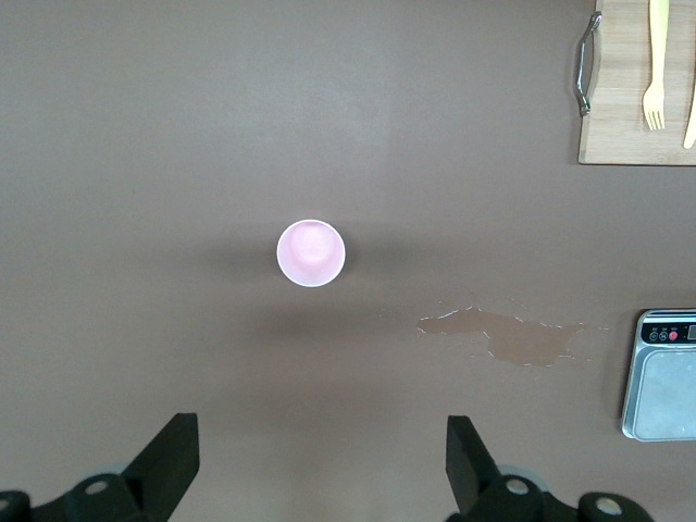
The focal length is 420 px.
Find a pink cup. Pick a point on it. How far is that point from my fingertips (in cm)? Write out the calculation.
Where the fingertips would meet: at (324, 425), depth ≈ 16.4 cm
Pink cup: at (310, 252), depth ≈ 55.0 cm
Forward = object depth − fingertip depth = 55.0 − 16.4 = 38.6 cm
Right of the fingertips ≈ -4.3 cm
Down from the fingertips ≈ -7.9 cm
Straight-line distance = √(forward² + right² + down²) = √(38.6² + (-4.3)² + (-7.9)²) = 39.6 cm
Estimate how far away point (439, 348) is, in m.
0.597
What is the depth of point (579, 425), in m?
0.641
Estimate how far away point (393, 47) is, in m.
0.504
